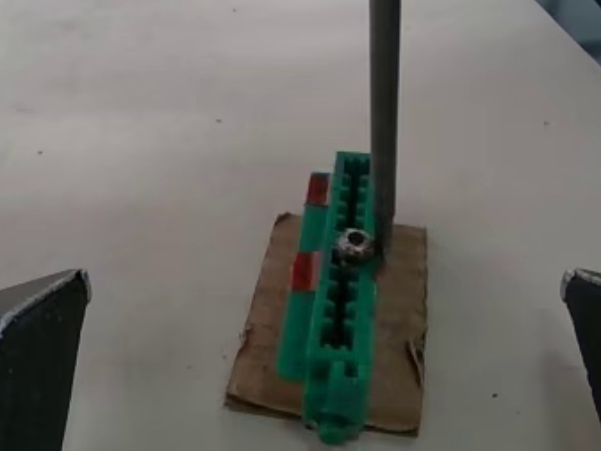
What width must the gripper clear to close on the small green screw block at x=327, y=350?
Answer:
From the image, the width of the small green screw block at x=327, y=350 is estimated at 1.3cm.
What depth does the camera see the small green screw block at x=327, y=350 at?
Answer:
The range from the camera to the small green screw block at x=327, y=350 is 9.2cm.
